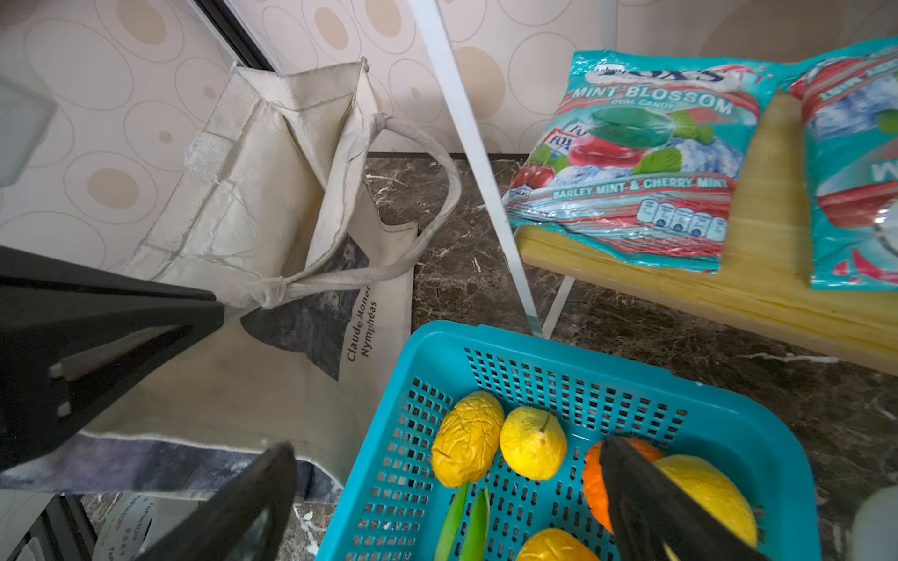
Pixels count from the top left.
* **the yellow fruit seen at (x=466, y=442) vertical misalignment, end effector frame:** Down 16 cm.
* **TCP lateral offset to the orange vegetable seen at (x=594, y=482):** Right 11 cm.
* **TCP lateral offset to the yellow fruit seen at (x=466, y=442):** Right 2 cm.
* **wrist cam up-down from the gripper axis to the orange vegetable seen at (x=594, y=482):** Down 14 cm.
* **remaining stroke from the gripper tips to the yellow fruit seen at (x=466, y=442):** 12 cm.
